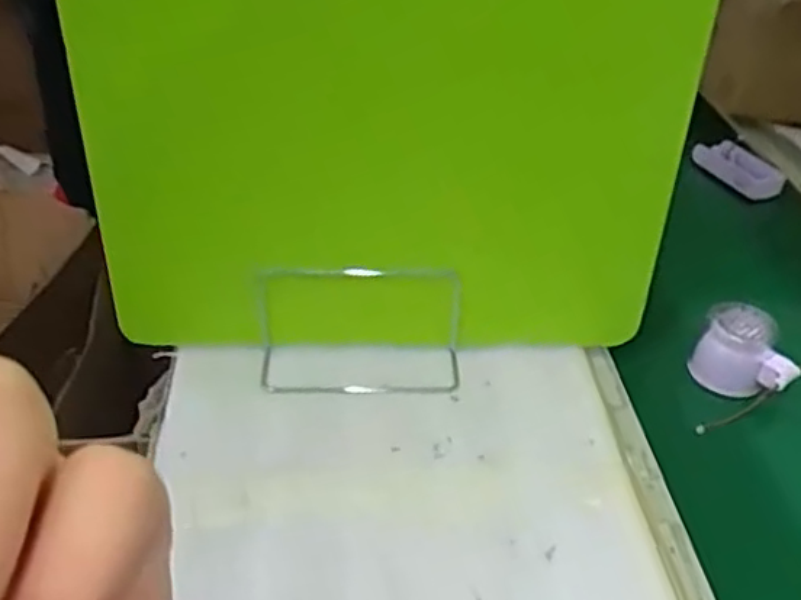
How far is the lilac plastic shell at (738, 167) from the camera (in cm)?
103.9
